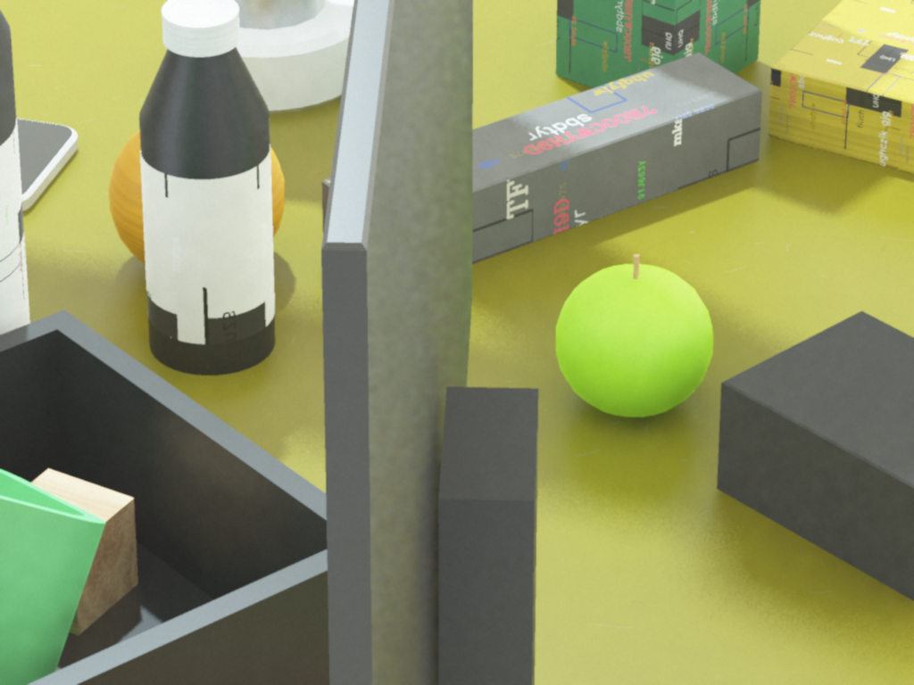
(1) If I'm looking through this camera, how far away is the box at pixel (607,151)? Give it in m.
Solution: 1.73 meters.
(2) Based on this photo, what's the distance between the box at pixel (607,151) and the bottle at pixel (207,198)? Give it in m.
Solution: 0.21 meters.
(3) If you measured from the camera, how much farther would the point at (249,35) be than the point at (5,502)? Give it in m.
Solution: 0.47 meters.
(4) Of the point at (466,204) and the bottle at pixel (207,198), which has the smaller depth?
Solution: The point at (466,204).
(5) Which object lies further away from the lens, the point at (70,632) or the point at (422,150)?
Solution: The point at (70,632).
